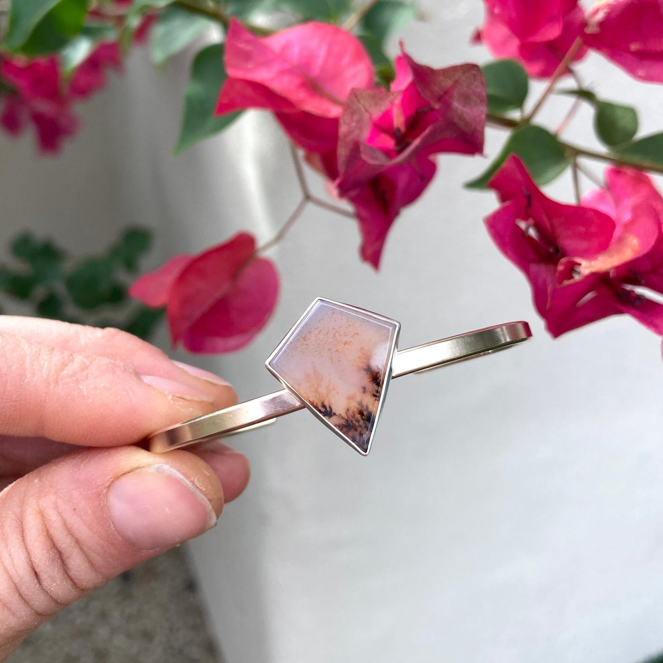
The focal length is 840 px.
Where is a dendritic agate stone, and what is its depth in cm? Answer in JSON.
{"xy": [339, 366], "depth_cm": 14.5}
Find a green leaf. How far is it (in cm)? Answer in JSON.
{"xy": [203, 99], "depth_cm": 18.5}
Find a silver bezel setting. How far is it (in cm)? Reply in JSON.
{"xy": [386, 368], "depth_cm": 14.0}
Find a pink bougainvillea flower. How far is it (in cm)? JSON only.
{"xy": [404, 140], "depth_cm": 14.3}
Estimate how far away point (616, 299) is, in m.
0.14
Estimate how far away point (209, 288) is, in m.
0.19
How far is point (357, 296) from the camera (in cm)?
25.0
